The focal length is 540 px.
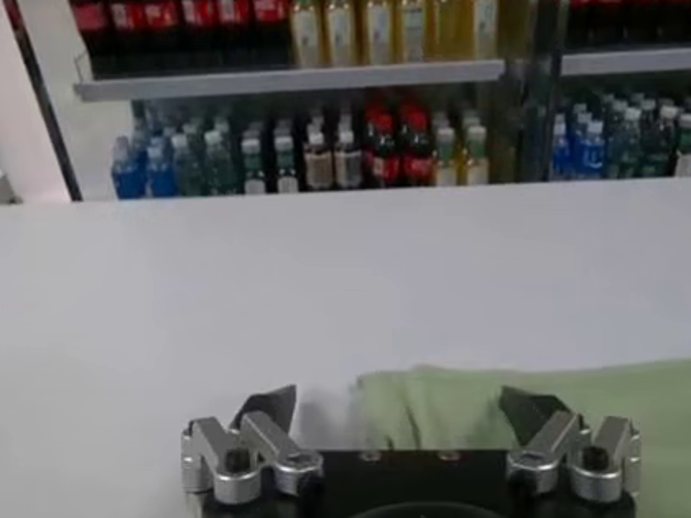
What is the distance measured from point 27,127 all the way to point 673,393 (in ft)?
7.24

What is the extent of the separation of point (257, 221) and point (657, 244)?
256mm

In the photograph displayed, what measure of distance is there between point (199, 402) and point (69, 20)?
1221mm

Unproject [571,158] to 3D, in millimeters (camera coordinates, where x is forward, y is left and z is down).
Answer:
(1233, -522, -231)

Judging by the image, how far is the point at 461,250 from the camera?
33.1cm

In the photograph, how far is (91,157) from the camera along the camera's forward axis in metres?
1.36

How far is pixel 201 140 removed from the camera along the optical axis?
1237 mm

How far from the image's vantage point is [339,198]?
403mm

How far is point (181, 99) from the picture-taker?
1.43 metres

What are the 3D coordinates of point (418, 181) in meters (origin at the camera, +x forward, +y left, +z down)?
(1.256, -0.171, -0.178)

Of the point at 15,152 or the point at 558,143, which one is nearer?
the point at 558,143

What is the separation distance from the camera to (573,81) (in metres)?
1.36

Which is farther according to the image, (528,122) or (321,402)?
(528,122)

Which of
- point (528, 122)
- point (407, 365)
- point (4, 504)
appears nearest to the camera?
point (4, 504)

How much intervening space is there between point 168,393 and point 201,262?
0.11 metres

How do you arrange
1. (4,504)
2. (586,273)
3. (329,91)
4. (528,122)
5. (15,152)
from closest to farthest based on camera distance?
(4,504) → (586,273) → (528,122) → (329,91) → (15,152)

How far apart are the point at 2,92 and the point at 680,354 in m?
2.20

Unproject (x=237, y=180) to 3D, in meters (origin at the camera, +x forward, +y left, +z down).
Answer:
(1.264, 0.246, -0.181)

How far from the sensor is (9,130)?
195.9 cm

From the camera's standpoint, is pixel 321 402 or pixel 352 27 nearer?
pixel 321 402

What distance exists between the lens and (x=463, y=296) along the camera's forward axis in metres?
0.29

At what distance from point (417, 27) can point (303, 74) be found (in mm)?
251

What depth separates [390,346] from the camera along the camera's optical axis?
0.26m
